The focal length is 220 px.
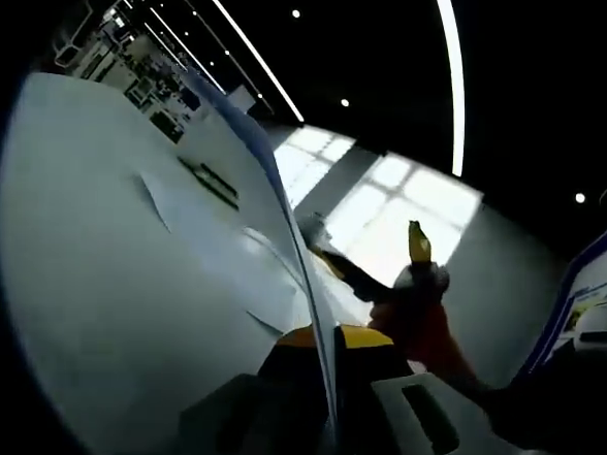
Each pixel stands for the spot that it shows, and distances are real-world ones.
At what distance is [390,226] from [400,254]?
0.423m

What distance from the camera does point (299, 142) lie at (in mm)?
4544

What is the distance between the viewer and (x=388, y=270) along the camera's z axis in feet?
8.194

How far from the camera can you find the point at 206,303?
0.556 feet

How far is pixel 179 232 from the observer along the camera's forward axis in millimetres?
240

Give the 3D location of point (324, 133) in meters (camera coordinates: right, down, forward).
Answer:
(0.419, -2.002, 4.343)

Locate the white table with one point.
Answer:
[74, 244]

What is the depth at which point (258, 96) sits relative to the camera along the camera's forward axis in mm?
4982

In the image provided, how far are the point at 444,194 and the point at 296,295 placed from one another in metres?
3.024

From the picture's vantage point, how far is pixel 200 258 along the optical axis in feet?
0.766

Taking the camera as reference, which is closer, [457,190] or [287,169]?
[457,190]

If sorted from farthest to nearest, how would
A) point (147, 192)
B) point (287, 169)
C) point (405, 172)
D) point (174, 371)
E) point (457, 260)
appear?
point (287, 169) → point (405, 172) → point (457, 260) → point (147, 192) → point (174, 371)

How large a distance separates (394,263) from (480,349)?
1554mm

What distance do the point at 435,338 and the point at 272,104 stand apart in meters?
6.217

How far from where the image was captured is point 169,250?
0.189 metres

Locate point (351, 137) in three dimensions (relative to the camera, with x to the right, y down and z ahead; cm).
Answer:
(90.8, -175.5, 393.2)

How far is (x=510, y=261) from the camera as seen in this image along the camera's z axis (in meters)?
1.739

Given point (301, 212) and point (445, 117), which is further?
point (301, 212)
